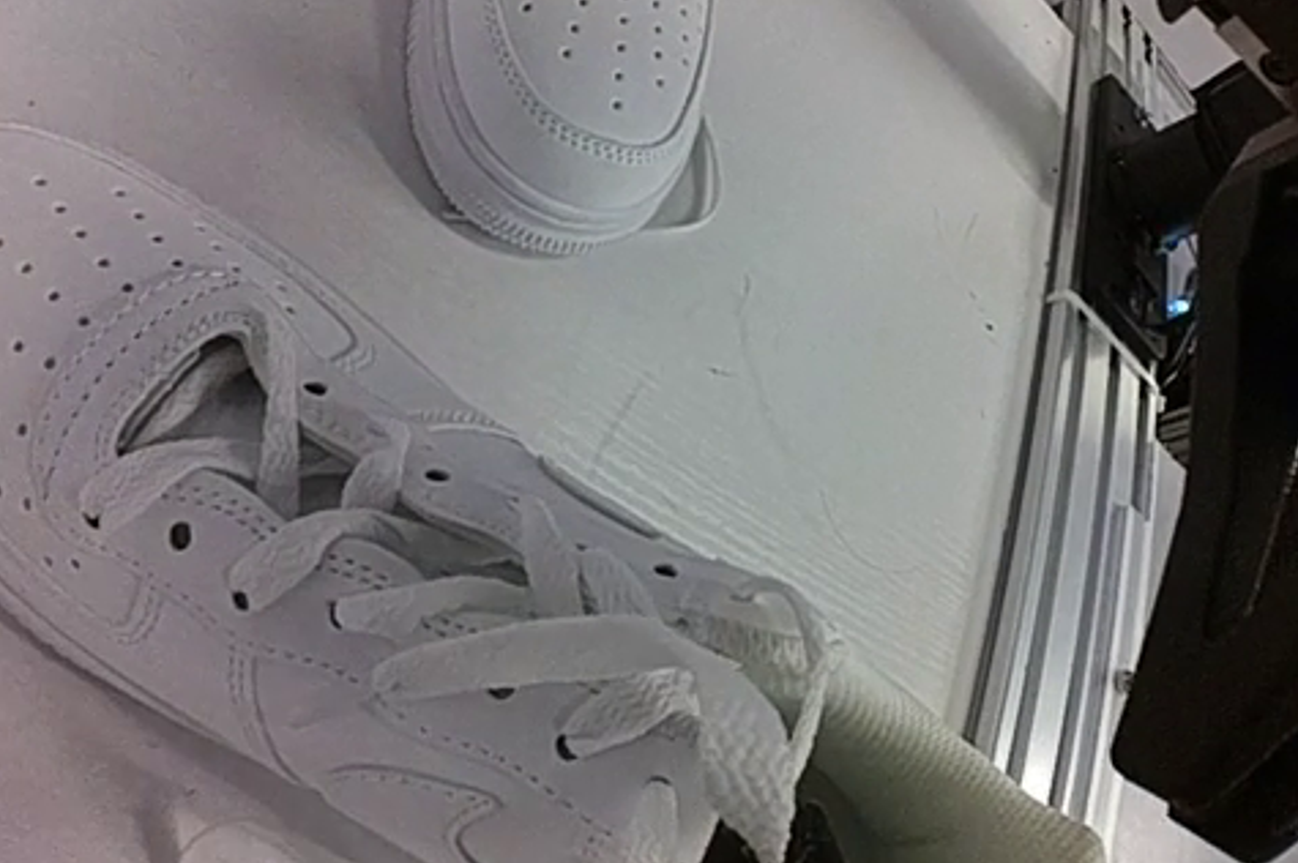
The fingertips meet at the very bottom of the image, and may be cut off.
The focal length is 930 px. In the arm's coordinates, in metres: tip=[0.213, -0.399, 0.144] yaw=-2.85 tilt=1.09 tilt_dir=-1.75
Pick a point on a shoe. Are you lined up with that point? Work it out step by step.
Shoe: pixel (200, 473)
Going straight down, the gripper lands at: (627, 820)
Error right in the picture ≈ -0.061 m
Error up in the picture ≈ 0.042 m
Picture right, in the arm's axes = (cos(yaw), sin(yaw)) = (cos(-2.85), sin(-2.85)) = (-0.958, -0.287)
Picture up, in the arm's axes = (-sin(yaw), cos(yaw)) = (0.287, -0.958)
Move = error right × picture right + error up × picture up = -0.061 × (-0.958, -0.287) + 0.042 × (0.287, -0.958) = (0.070, -0.023) m
Target = tip + move = (0.213, -0.399) + (0.070, -0.023) = (0.283, -0.422) m
Distance to move = √(0.070² + (-0.023)²) = 0.074 m
Lined up (within 0.02 m)? 0.074 ≥ 0.02, so no
